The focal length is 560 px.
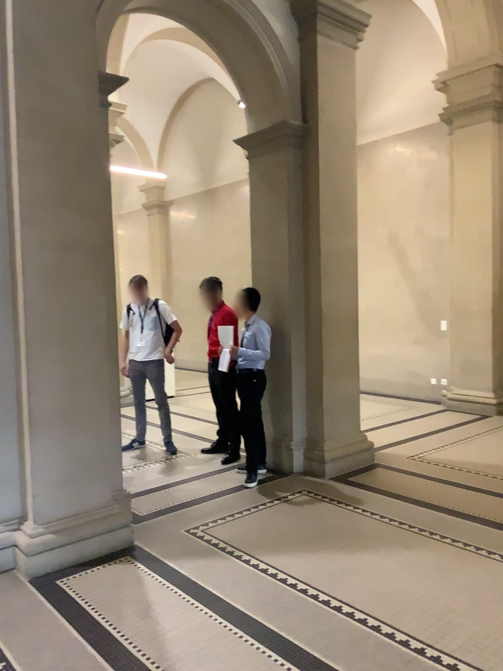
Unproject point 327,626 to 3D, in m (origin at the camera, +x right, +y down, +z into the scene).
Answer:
(0.37, 1.44, 2.68)

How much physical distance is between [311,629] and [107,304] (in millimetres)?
2282

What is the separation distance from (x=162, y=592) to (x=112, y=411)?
1.21 metres

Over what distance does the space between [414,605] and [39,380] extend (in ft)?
8.11

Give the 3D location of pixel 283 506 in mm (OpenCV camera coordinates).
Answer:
(250, 1362, 4266)

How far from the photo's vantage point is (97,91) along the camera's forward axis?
3604 millimetres

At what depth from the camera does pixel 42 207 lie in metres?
3.39

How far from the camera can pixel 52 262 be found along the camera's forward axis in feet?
11.3

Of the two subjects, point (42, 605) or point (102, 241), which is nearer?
point (42, 605)

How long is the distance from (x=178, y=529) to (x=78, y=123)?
2.76m

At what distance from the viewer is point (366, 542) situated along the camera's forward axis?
3578 millimetres

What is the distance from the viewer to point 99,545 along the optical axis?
3527 mm

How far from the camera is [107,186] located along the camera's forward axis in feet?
12.1

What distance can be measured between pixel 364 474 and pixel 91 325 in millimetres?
2754

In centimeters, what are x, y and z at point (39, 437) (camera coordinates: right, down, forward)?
(-130, 67, 343)

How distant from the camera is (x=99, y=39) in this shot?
11.7 feet

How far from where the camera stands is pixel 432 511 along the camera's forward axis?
406cm

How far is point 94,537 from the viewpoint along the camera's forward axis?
353 cm

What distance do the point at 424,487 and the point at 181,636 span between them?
8.28 feet
